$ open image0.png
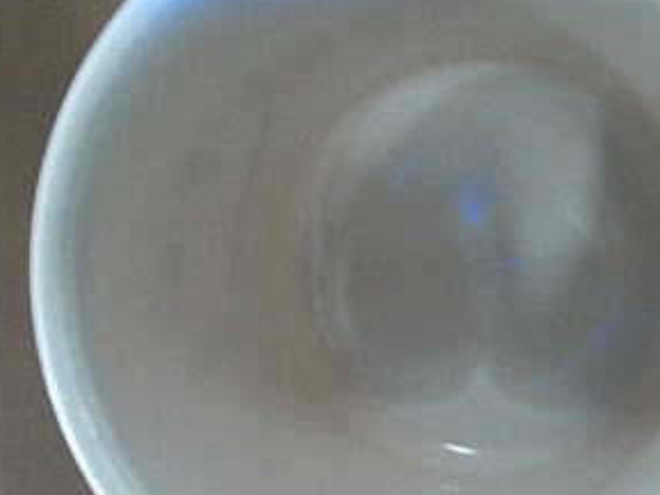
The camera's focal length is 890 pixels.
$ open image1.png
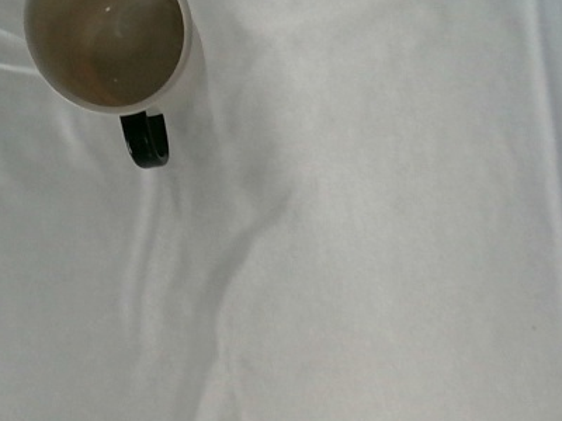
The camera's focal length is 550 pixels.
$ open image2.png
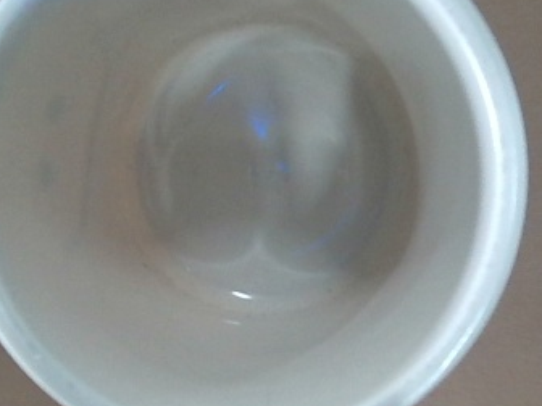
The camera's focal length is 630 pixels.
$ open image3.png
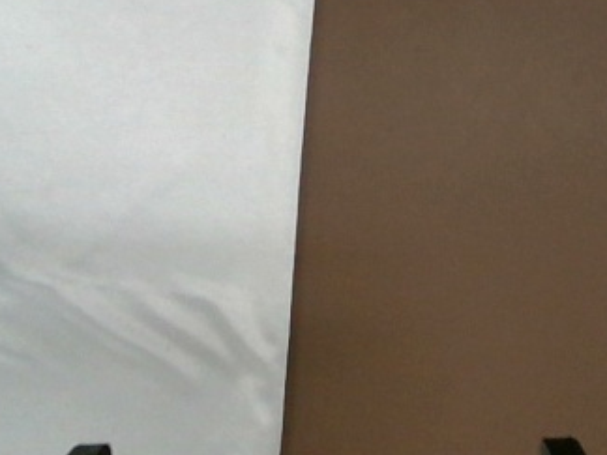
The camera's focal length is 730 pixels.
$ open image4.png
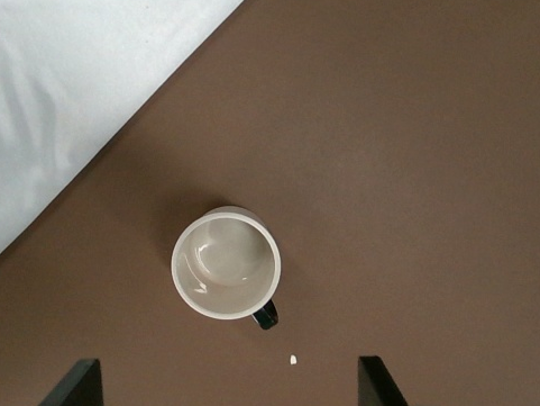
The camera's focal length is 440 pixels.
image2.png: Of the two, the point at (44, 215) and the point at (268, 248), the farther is the point at (268, 248).
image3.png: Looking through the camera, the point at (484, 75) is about 22.4 inches away.
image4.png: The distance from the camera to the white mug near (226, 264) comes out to 18.1 inches.
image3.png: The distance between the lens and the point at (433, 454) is 23.7 inches.
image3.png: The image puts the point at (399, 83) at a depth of 22.6 inches.
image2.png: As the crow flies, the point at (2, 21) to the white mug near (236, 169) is 3.6 inches.
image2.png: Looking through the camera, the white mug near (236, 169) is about 7.3 inches away.
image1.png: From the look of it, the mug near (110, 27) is 15.6 inches from the camera.
